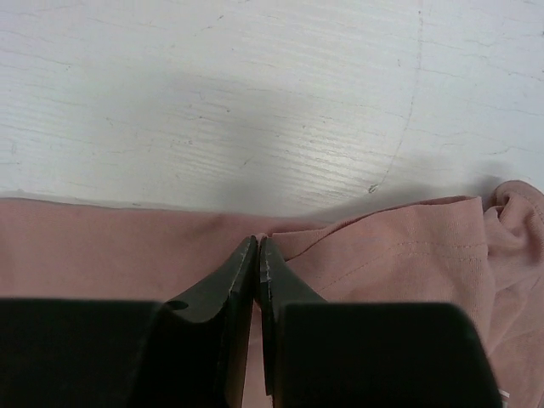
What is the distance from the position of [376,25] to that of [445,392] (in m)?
0.171

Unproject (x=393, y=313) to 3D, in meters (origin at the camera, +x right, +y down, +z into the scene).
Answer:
(0.012, 0.011, 0.034)

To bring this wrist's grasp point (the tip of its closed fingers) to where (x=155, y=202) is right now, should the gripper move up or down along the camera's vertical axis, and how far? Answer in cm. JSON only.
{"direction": "up", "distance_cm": 2.0}

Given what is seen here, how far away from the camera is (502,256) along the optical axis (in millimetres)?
152

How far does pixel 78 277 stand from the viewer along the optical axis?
0.562 ft

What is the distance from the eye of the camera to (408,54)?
163 millimetres

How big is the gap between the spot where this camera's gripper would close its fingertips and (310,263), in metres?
0.030

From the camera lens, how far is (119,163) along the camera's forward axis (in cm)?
16.4

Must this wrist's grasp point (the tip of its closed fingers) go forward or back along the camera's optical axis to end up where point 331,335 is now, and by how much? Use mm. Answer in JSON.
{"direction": "back", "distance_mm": 117}

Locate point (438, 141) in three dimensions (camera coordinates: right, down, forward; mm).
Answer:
(86, -35, 171)

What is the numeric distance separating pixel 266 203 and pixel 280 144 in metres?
0.031

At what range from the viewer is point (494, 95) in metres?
0.168

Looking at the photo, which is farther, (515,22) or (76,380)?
(515,22)

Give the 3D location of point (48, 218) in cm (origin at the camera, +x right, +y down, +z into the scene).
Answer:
(-11.2, 0.4, 16.5)

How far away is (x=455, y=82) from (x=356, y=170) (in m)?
0.066

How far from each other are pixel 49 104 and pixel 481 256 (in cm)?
21.2

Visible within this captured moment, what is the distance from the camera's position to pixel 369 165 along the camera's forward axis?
171 mm

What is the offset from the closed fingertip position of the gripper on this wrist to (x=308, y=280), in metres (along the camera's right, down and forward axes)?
(0.024, 0.018, 0.014)

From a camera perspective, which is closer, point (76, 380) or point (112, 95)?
point (76, 380)

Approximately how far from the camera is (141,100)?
0.160 meters

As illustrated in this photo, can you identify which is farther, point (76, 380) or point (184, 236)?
point (184, 236)

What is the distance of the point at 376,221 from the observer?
15.7cm

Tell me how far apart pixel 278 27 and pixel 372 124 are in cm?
6.6

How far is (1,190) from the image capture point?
0.536 feet

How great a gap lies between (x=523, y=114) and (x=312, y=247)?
0.426 feet
